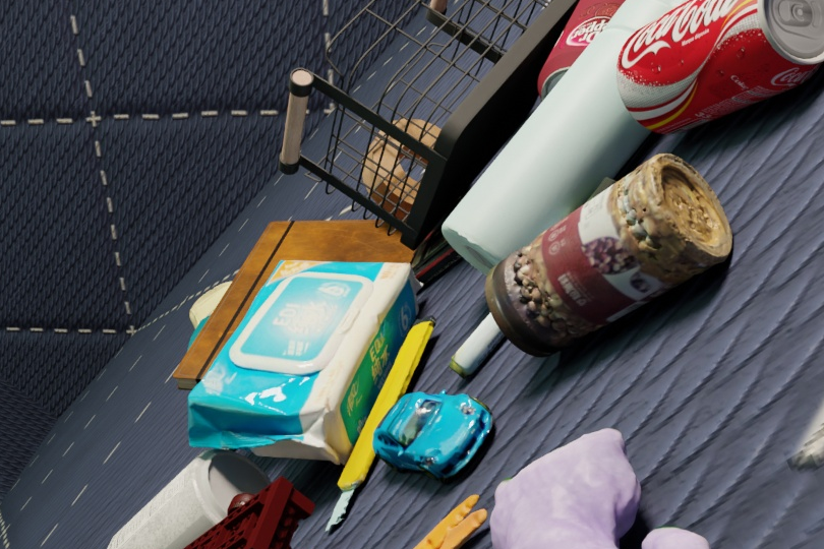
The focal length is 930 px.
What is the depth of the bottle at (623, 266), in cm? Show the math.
Edge pixels: (491, 318), (715, 193)
Physical size ~ 12.3 cm
Size in pixels = sqrt((715 - 491)**2 + (318 - 193)**2) = 257 px
Distance from the camera = focal length * physical size / size in pixels = 930 * 12.3 / 257 = 44.5 cm
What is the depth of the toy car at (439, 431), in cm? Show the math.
Edge pixels: (373, 432), (490, 432)
Physical size ~ 6.6 cm
Size in pixels = 490 - 373 = 117 px
Distance from the camera = focal length * physical size / size in pixels = 930 * 6.6 / 117 = 52.5 cm
